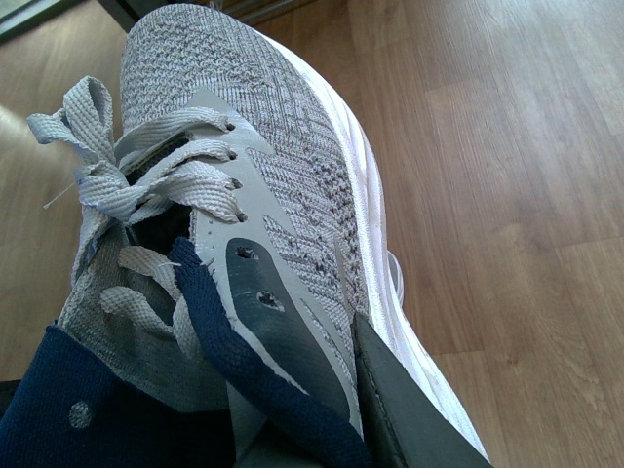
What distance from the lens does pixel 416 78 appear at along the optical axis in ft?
2.33

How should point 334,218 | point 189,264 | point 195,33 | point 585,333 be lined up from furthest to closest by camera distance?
point 585,333 → point 195,33 → point 334,218 → point 189,264

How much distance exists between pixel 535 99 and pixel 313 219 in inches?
25.78

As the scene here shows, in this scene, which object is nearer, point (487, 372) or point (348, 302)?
point (348, 302)

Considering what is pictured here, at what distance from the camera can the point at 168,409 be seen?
0.335 ft

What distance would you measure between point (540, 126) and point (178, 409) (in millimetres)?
661

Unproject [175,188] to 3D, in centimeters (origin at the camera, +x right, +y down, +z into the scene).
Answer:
(-3.1, -1.1, 8.6)

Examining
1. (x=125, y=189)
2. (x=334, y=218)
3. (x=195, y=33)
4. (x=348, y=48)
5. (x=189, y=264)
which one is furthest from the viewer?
(x=348, y=48)

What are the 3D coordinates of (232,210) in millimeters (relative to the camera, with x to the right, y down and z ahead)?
(-17, -6, 84)

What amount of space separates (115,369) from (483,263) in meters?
0.55

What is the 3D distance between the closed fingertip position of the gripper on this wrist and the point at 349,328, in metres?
0.02

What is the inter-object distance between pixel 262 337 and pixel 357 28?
2.929 ft

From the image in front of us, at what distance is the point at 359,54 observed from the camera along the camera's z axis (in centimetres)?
78.7

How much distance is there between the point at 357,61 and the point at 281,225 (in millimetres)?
778

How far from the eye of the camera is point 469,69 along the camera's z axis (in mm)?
675

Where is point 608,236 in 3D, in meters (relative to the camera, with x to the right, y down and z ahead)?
(0.398, -0.003, 0.516)

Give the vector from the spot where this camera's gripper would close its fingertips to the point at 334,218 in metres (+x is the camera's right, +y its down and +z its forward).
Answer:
(-0.001, -0.028, 0.013)

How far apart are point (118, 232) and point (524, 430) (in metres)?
0.56

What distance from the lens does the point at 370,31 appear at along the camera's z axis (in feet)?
2.63

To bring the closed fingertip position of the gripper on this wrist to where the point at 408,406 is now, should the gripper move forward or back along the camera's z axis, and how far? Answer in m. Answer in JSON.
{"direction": "back", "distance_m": 0.034}

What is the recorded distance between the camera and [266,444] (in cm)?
5.8

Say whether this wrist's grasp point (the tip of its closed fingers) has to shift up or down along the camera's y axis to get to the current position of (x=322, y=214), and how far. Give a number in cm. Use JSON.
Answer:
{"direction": "up", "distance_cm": 2.9}

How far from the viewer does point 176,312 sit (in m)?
0.08

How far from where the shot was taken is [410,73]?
717mm

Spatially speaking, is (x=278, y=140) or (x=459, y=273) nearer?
(x=278, y=140)

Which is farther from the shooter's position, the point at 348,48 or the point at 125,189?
the point at 348,48

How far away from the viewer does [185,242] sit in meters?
0.08
